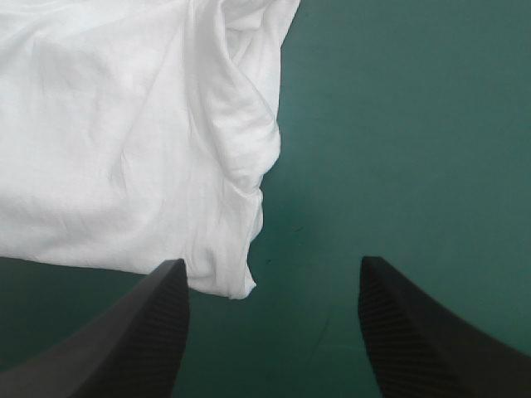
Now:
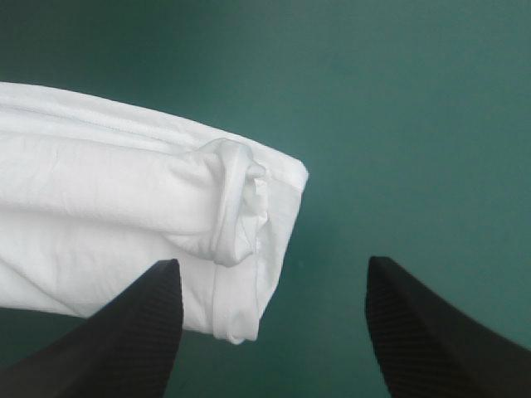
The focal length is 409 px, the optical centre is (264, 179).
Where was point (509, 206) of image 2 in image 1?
out of view
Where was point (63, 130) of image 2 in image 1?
out of view
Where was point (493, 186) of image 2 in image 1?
out of view
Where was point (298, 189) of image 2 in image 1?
out of view
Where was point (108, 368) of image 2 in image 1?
on the gripper
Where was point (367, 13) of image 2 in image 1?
out of view
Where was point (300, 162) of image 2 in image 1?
out of view
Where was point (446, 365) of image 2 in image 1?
on the gripper
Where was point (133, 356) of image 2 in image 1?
on the gripper
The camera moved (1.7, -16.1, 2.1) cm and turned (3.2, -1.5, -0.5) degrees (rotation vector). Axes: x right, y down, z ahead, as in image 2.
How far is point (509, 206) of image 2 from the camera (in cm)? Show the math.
In image 1: out of view, so can't triangulate
Depth by eye ~ 28.1 cm
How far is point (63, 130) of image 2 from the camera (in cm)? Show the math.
In image 1: out of view, so can't triangulate
Depth by eye ~ 27.6 cm
